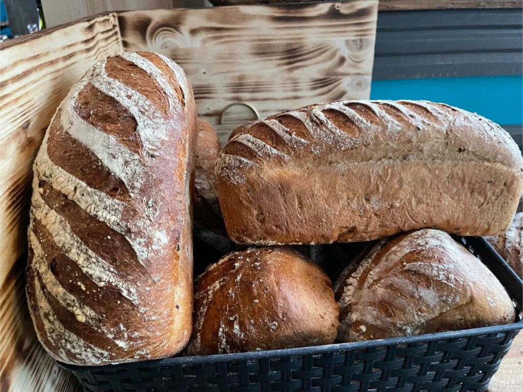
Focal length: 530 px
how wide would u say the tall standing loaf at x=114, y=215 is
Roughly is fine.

about 12 cm

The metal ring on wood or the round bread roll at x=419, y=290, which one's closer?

the round bread roll

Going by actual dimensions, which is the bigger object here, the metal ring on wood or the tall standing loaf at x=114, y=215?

the tall standing loaf

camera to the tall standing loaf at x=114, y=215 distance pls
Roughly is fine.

about 40 cm

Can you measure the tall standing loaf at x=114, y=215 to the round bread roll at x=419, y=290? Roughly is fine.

about 26 cm

